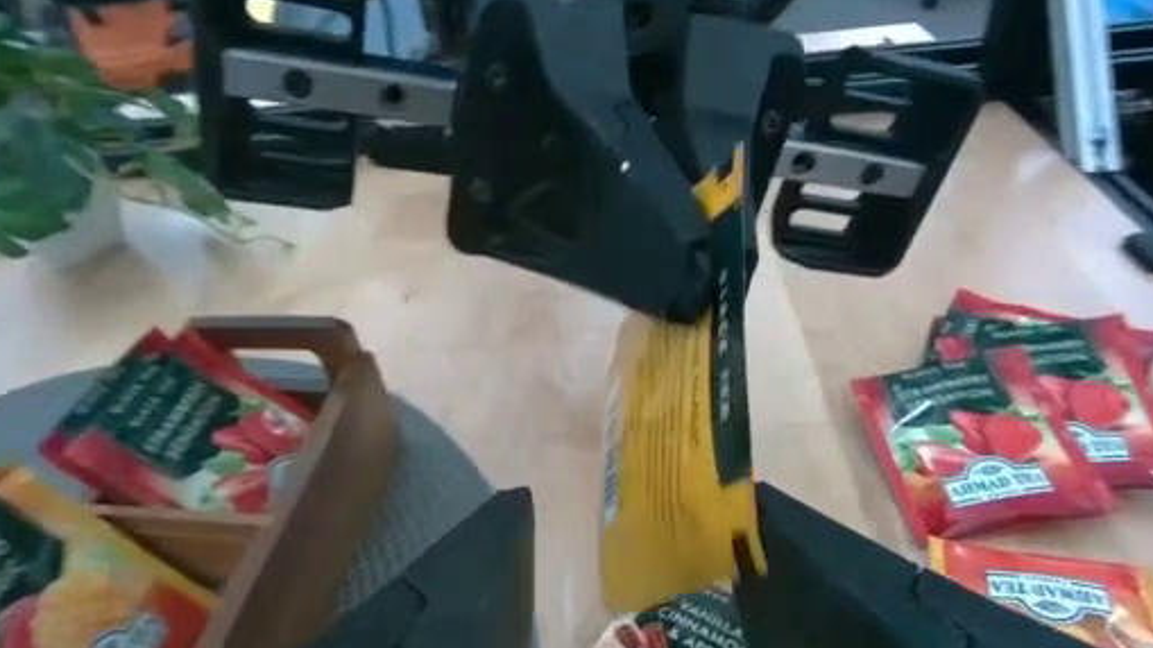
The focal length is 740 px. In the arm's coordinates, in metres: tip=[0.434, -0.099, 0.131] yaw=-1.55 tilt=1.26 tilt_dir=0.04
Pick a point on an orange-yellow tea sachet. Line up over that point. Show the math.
Orange-yellow tea sachet: at (669, 470)
Where the gripper would land: (626, 542)
Gap right in the picture ≈ 0.007 m
Gap up in the picture ≈ 0.003 m
Picture right, in the arm's axes = (cos(yaw), sin(yaw)) = (cos(-1.55), sin(-1.55)) = (0.021, -1.000)
Picture up, in the arm's axes = (-sin(yaw), cos(yaw)) = (1.000, 0.021)
Move = gap right · picture right + gap up · picture up = 0.007 · (0.021, -1.000) + 0.003 · (1.000, 0.021) = (0.003, -0.007) m
Goal = tip + move = (0.434, -0.099) + (0.003, -0.007) = (0.437, -0.106) m
Distance to move = √(0.003² + (-0.007)²) = 0.008 m
Lined up to begin with (within 0.02 m)? 0.008 < 0.02, so yes
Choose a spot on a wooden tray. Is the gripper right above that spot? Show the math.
Wooden tray: at (320, 458)
Where the gripper would land: (626, 542)
Gap right in the picture ≈ -0.095 m
Gap up in the picture ≈ 0.100 m
Picture right, in the arm's axes = (cos(yaw), sin(yaw)) = (cos(-1.55), sin(-1.55)) = (0.021, -1.000)
Picture up, in the arm's axes = (-sin(yaw), cos(yaw)) = (1.000, 0.021)
Move = gap right · picture right + gap up · picture up = -0.095 · (0.021, -1.000) + 0.100 · (1.000, 0.021) = (0.098, 0.097) m
Goal = tip + move = (0.434, -0.099) + (0.098, 0.097) = (0.532, -0.002) m
Distance to move = √(0.098² + 0.097²) = 0.138 m
Lined up (within 0.02 m)? 0.138 ≥ 0.02, so no
